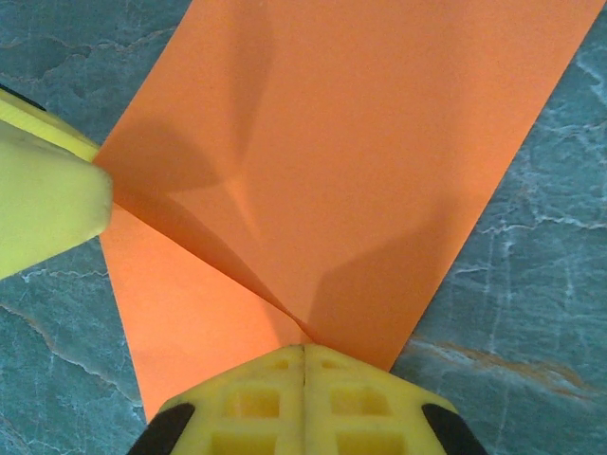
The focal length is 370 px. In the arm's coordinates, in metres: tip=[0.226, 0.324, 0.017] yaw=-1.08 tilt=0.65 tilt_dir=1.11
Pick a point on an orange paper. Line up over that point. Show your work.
Orange paper: pixel (319, 147)
Going straight down, the gripper lands at: (311, 362)
Error right in the picture ≈ 0.003 m
Error up in the picture ≈ 0.055 m
Picture right, in the arm's axes = (cos(yaw), sin(yaw)) = (cos(-1.08), sin(-1.08)) = (0.471, -0.882)
Picture up, in the arm's axes = (-sin(yaw), cos(yaw)) = (0.882, 0.471)
Move = error right · picture right + error up · picture up = 0.003 · (0.471, -0.882) + 0.055 · (0.882, 0.471) = (0.050, 0.023) m
Goal = tip + move = (0.226, 0.324) + (0.050, 0.023) = (0.276, 0.347) m
Distance to move = √(0.050² + 0.023²) = 0.055 m
Lined up already (within 0.02 m)? 0.055 ≥ 0.02, so no
